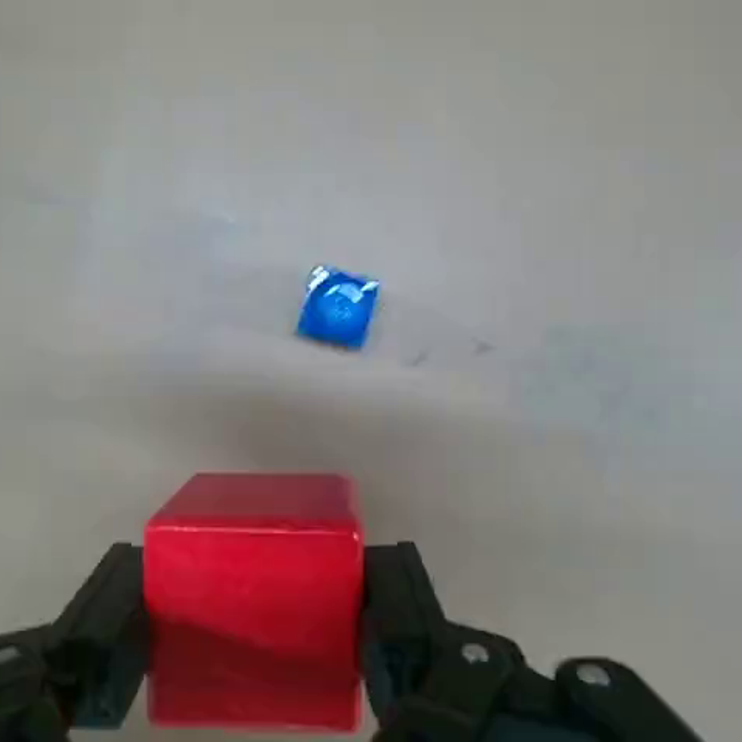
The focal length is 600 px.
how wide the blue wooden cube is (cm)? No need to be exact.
3

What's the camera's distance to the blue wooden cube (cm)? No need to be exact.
27

